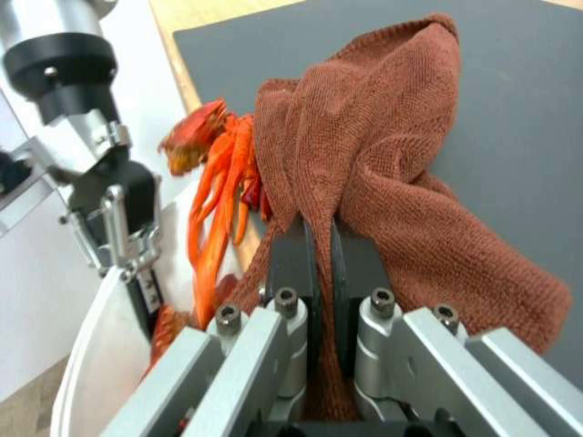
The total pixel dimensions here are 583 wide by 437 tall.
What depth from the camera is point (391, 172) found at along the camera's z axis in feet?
0.447

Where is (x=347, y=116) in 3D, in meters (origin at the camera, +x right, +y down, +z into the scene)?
(0.027, -0.039, 0.148)

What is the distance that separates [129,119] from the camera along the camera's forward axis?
0.781 meters

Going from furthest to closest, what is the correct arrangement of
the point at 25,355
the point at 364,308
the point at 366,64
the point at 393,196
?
the point at 25,355
the point at 366,64
the point at 393,196
the point at 364,308

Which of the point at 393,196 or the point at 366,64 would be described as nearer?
the point at 393,196

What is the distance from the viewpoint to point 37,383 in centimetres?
91.5

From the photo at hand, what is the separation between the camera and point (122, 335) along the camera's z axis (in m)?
0.221

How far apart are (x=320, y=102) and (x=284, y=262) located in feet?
0.256

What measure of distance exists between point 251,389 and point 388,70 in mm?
145

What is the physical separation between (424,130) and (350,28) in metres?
0.195

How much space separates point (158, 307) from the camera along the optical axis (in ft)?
0.803

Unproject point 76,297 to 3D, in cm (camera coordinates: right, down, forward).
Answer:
(-68.5, 18.3, 91.9)

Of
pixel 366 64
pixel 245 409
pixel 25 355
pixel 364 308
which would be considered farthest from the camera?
pixel 25 355

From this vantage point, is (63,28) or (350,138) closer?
(350,138)

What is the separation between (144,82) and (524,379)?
889 mm

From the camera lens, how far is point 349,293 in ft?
0.300

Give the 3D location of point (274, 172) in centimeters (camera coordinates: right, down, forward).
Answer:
(-0.9, -1.8, 14.8)

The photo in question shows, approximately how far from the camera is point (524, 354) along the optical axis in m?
0.070

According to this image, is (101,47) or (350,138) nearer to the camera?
(350,138)

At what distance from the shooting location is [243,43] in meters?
0.308

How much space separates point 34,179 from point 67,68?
0.068m

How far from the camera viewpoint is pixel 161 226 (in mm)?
263

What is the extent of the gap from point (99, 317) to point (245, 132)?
14.7 cm
